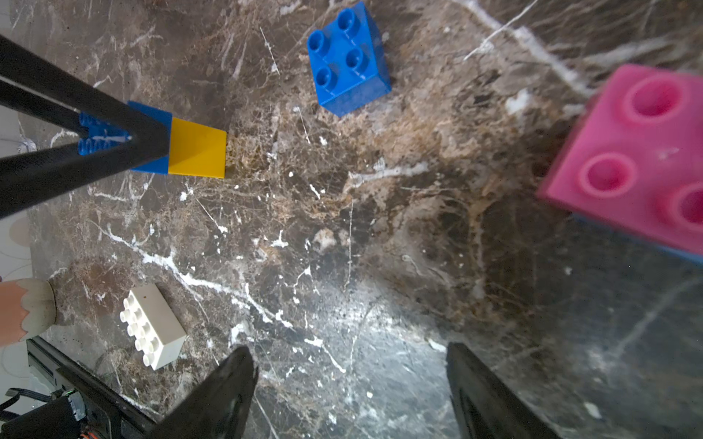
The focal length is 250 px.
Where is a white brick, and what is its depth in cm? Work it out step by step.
Position in the image: (153, 326)
Edge pixels: (133, 287), (172, 361)
Apparent size = √((172 - 133)² + (361 - 287)²) = 84 px
Real size ≈ 7.3 cm
Depth = focal length · real size / apparent size = 250 · 7.3 / 84 = 21.7 cm
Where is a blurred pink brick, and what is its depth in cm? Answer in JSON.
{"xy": [639, 158], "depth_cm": 5.5}
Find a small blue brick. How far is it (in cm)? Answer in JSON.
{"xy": [348, 57], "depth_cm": 10.6}
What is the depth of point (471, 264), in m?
0.11
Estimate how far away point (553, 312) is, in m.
0.10
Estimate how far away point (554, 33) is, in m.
0.09
